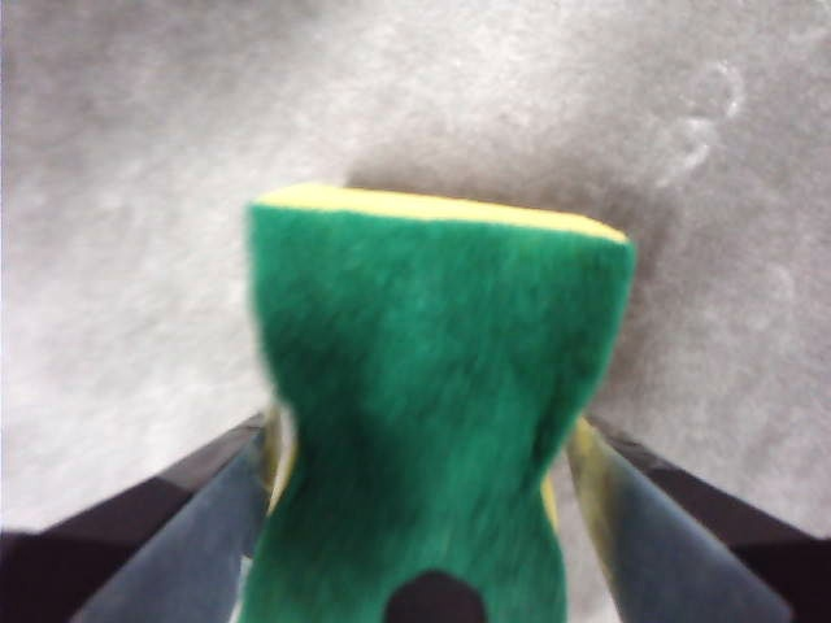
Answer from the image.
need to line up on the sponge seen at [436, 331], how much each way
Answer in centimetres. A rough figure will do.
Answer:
Right by 0 cm, up by 3 cm.
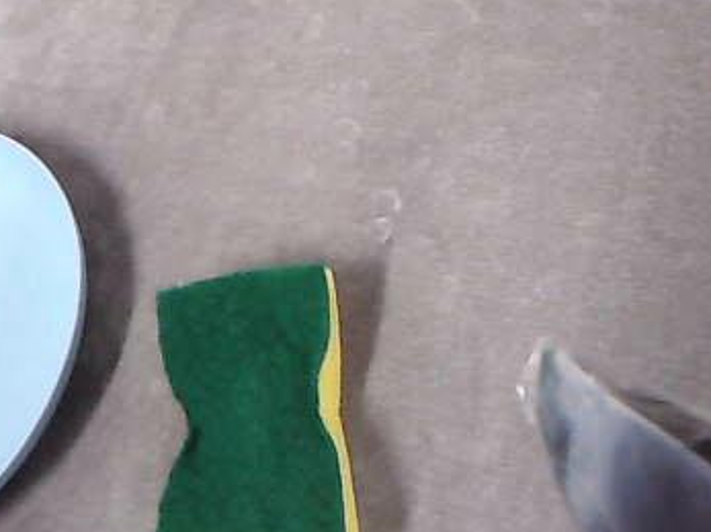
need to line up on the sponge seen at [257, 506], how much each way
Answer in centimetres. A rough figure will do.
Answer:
Right by 1 cm, down by 13 cm.
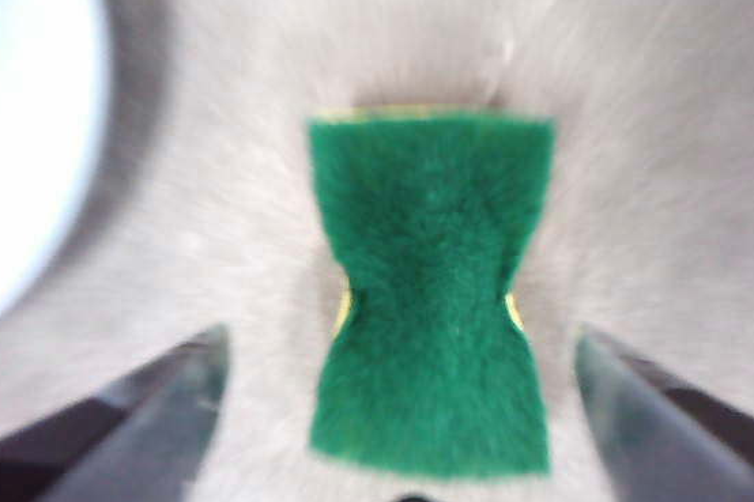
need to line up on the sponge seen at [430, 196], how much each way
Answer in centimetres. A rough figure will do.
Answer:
Right by 1 cm, up by 2 cm.
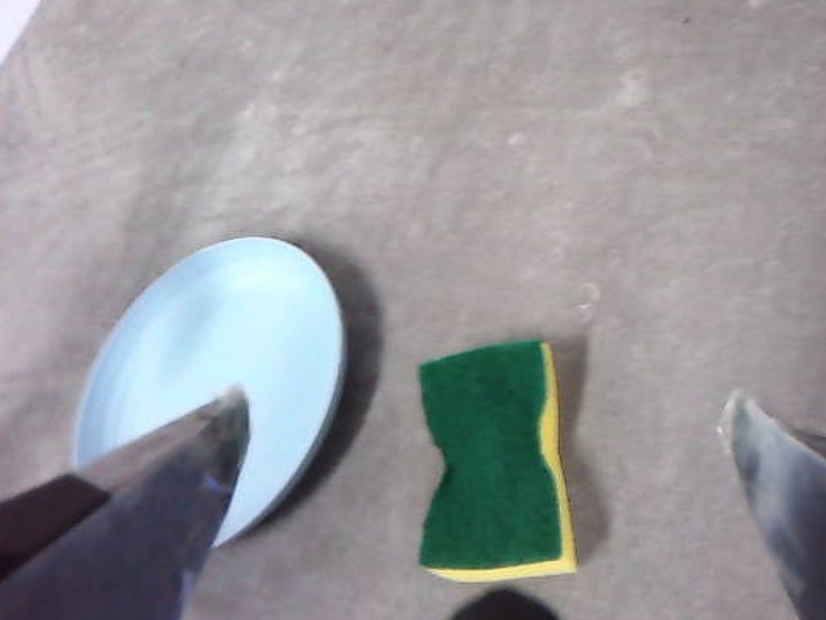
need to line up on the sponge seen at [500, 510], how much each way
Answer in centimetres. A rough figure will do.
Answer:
Right by 0 cm, down by 13 cm.
